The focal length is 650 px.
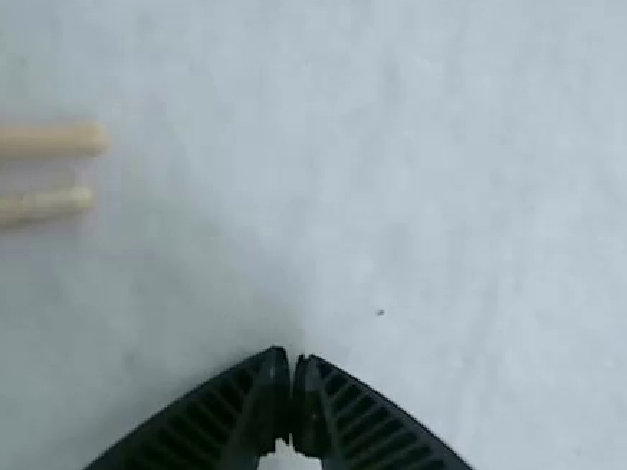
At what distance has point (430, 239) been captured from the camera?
153 millimetres

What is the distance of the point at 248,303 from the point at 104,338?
3.1cm

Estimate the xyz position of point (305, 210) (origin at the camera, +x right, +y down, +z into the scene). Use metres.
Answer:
(-0.002, -0.005, 0.146)

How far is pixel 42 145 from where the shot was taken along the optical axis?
0.129 m

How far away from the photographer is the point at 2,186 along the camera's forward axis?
0.131m

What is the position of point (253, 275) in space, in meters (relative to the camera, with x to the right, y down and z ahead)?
(-0.013, 0.009, 0.144)

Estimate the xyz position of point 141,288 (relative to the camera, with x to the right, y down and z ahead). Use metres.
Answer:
(-0.037, 0.011, 0.139)

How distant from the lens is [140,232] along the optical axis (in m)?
0.138

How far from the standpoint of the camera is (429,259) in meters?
0.154

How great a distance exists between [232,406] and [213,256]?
0.039 metres

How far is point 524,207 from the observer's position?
158 mm

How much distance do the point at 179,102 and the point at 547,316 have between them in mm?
102

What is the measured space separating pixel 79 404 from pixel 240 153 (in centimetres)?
6.4

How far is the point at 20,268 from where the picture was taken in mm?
133

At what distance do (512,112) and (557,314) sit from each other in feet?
0.169

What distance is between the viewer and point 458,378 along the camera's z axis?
15.4 centimetres

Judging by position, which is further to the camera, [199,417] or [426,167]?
[426,167]

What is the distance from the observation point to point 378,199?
14.9 centimetres

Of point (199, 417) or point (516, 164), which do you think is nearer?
point (199, 417)

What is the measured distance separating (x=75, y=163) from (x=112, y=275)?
24 mm
